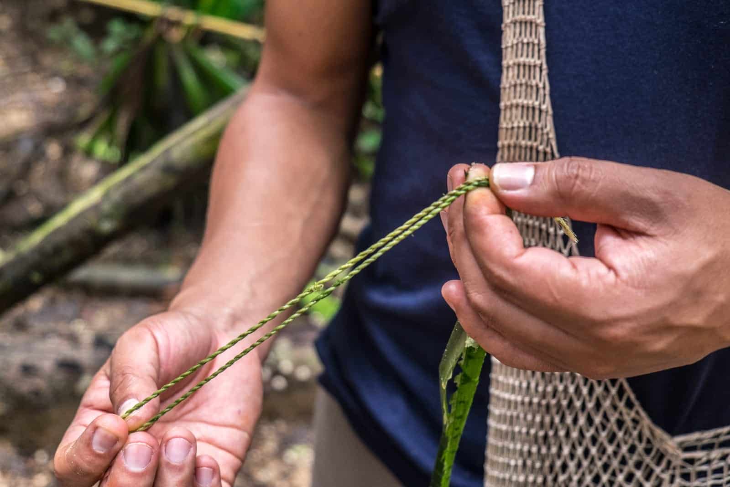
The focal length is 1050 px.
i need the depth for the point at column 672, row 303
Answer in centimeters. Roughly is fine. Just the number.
42

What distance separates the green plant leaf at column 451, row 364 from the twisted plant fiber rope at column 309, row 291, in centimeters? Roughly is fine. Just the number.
7

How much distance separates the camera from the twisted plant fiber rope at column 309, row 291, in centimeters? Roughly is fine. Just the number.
47

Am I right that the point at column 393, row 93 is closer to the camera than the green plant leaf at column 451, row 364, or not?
no

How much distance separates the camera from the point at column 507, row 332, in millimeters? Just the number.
438

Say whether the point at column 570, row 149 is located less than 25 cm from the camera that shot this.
no

